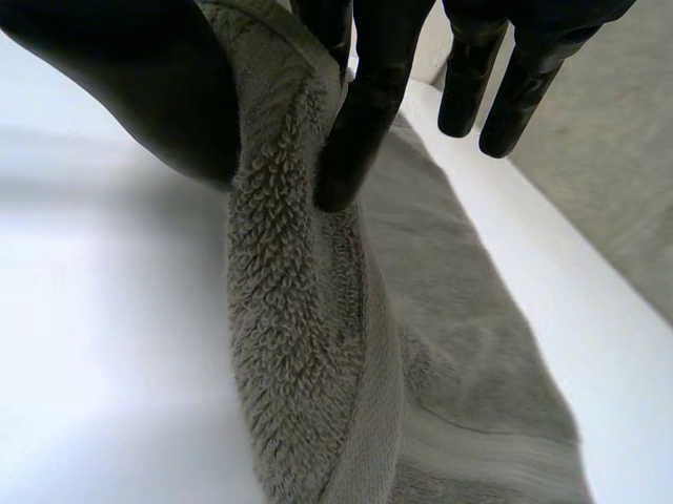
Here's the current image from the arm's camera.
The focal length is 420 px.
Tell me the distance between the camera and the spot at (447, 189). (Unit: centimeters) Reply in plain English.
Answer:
The z-distance from the camera to the spot at (447, 189) is 58.1 centimeters.
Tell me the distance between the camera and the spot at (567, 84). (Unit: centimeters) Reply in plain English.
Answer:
The spot at (567, 84) appears at a camera distance of 74.0 centimeters.
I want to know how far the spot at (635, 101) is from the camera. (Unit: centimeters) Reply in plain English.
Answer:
The distance between the lens and the spot at (635, 101) is 64.8 centimeters.
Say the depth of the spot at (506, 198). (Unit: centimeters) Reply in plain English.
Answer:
The range from the camera to the spot at (506, 198) is 65.5 centimeters.
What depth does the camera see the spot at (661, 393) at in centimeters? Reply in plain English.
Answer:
From where the picture was taken, the spot at (661, 393) is about 46.6 centimeters away.
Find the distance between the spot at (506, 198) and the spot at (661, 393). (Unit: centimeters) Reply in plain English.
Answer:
The actual distance between the spot at (506, 198) and the spot at (661, 393) is close to 32.4 centimeters.
